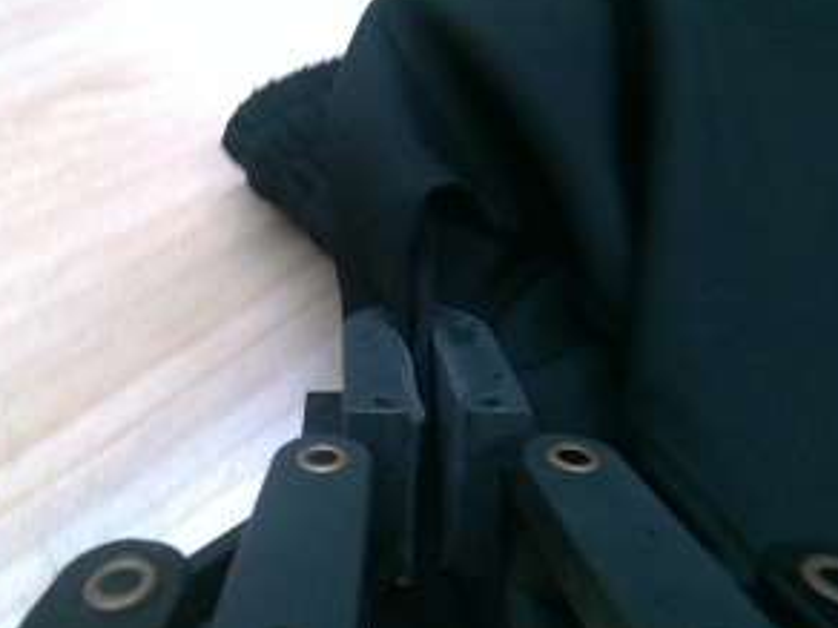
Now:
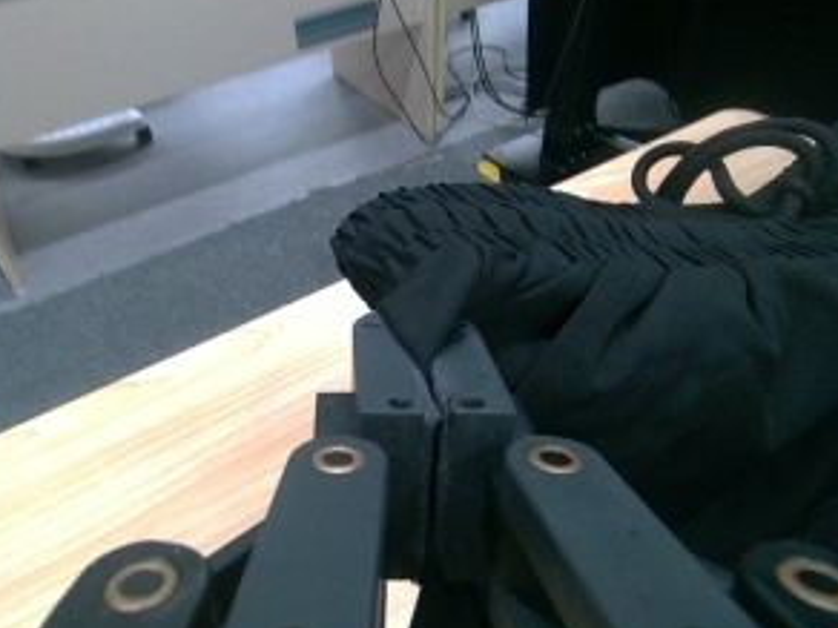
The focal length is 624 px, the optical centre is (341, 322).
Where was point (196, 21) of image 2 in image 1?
out of view
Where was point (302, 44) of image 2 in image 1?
out of view
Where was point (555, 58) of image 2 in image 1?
out of view
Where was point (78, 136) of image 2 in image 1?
out of view
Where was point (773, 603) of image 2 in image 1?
on the gripper
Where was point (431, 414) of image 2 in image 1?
on the gripper
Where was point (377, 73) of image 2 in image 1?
out of view
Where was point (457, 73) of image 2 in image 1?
out of view
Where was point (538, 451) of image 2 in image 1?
on the gripper
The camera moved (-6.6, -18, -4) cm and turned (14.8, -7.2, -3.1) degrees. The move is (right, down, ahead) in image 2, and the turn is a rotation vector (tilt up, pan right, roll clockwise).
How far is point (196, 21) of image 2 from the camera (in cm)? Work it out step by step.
Match in image 1: out of view, so can't triangulate
Depth by eye ≈ 126.6 cm
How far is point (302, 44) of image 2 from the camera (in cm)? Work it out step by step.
Match in image 1: out of view, so can't triangulate
Depth by eye ≈ 141.2 cm
